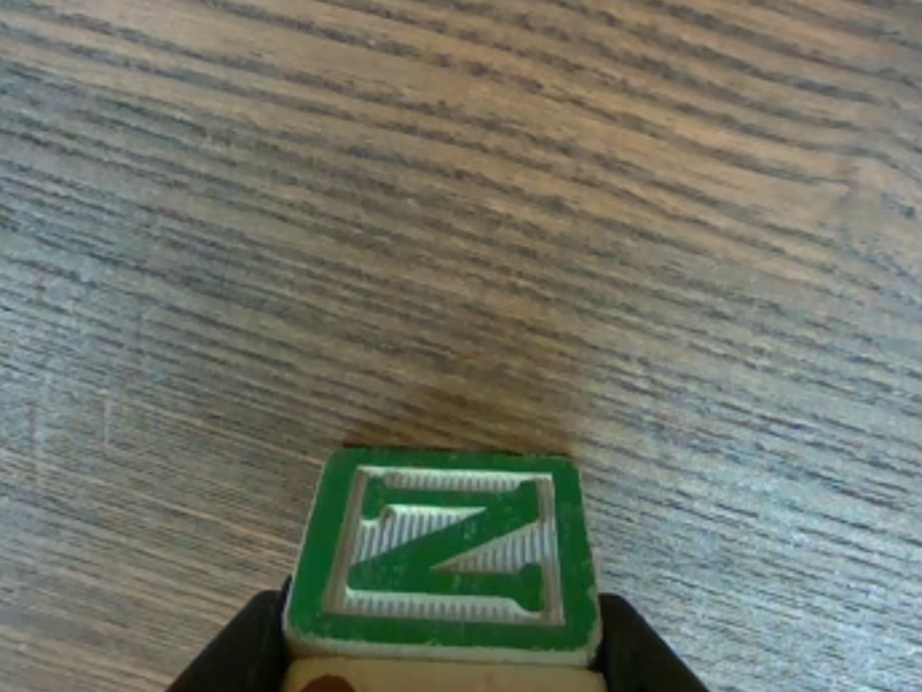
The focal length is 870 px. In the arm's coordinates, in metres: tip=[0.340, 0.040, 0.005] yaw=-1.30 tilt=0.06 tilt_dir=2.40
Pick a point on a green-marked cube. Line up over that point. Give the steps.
Green-marked cube: at (446, 556)
Spot straight below the gripper: (447, 530)
Offset right in the image ≈ 0.001 m
Offset up in the image ≈ 0.013 m (measured in the arm's xy plane; from this camera angle, the point appears below the landing spot)
Image right, in the arm's axes = (cos(yaw), sin(yaw)) = (cos(-1.30), sin(-1.30)) = (0.267, -0.964)
Image up, in the arm's axes = (-sin(yaw), cos(yaw)) = (0.964, 0.267)
Move = offset right × image right + offset up × image up = 0.001 × (0.267, -0.964) + 0.013 × (0.964, 0.267) = (0.013, 0.003) m
Goal = tip + move = (0.340, 0.040) + (0.013, 0.003) = (0.353, 0.043) m
Length of the move = √(0.013² + 0.003²) = 0.013 m
Lined up to begin with (within 0.02 m)? 0.013 < 0.02, so yes
